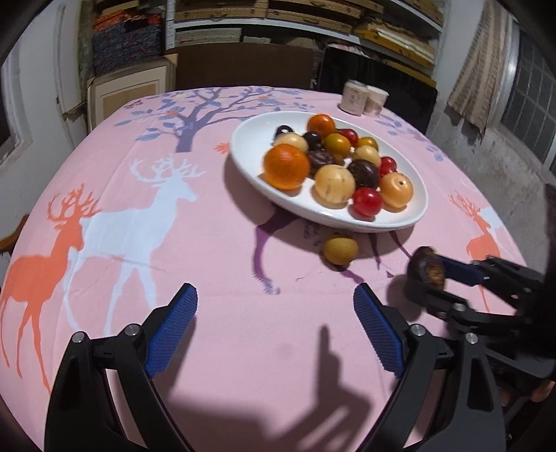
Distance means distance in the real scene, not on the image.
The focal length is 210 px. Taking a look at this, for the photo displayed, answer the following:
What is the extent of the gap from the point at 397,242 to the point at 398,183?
0.067 meters

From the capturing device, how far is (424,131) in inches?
52.12

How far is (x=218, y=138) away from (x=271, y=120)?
0.279 feet

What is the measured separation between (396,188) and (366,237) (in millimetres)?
70

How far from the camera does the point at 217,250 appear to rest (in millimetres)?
173

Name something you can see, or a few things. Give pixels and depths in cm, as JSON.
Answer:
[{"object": "small yellow fruit", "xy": [341, 249], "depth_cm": 16.8}, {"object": "white plate", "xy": [250, 138], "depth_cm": 25.8}]

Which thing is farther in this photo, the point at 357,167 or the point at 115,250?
the point at 357,167

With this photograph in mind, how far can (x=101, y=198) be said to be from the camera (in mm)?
184

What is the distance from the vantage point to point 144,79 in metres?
0.847

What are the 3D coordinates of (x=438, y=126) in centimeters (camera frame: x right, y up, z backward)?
(134.8, 84.7, -121.5)

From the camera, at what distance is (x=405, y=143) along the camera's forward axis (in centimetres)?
40.8

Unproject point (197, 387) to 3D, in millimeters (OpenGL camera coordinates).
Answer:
(-49, -99, -101)

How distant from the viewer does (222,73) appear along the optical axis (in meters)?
0.990

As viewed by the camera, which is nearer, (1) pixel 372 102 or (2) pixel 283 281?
(2) pixel 283 281

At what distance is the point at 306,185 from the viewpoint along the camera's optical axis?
230mm

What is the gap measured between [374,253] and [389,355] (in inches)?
5.40

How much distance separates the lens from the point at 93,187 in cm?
19.1

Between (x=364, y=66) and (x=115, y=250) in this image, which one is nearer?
(x=115, y=250)
